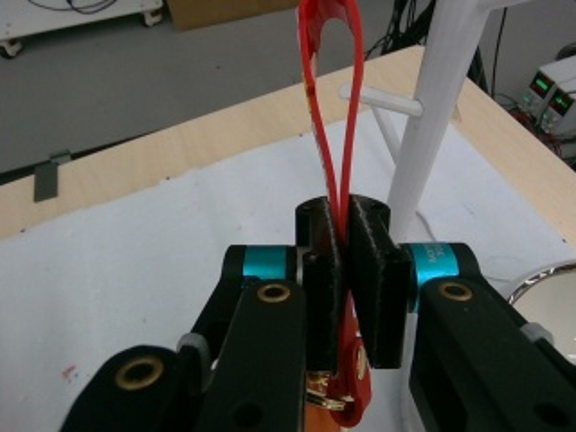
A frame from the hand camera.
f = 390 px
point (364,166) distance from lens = 340 mm
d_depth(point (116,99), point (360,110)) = 1006 mm
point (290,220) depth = 316 mm
